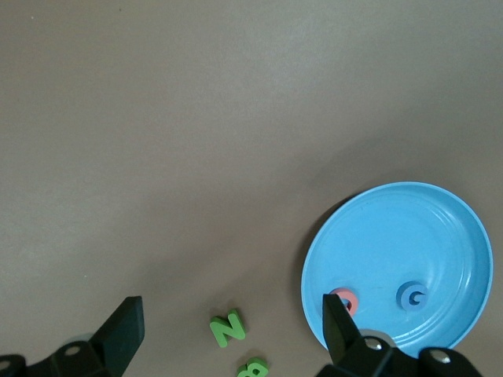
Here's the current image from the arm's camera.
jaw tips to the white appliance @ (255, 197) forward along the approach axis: No white appliance visible
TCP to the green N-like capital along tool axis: 0.135 metres
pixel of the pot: Not in view
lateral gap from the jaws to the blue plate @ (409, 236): Right 0.175 metres
